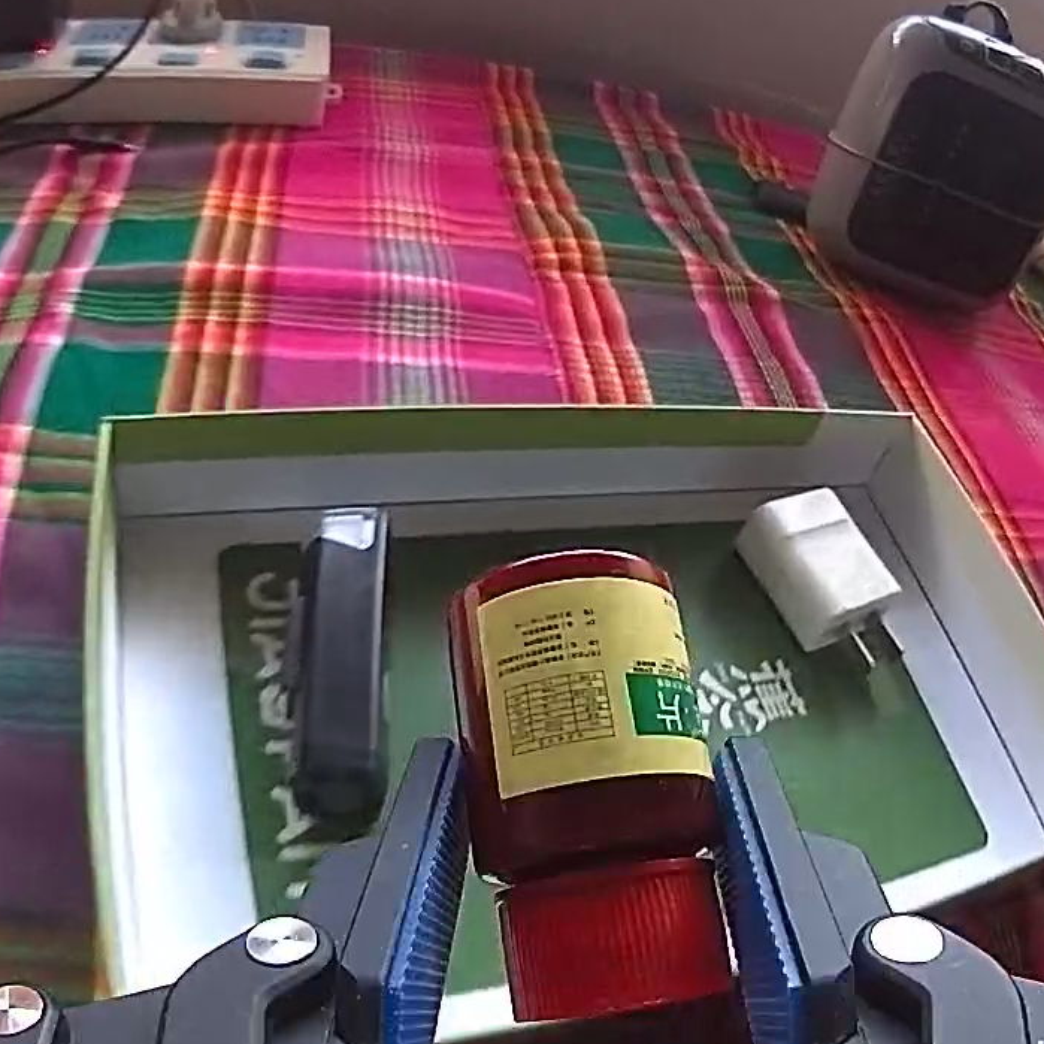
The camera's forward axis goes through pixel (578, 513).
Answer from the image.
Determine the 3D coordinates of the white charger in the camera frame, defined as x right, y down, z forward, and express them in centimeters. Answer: [6.3, 0.5, 25.4]
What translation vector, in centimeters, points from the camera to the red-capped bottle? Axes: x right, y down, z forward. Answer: [-0.1, 1.6, 10.6]
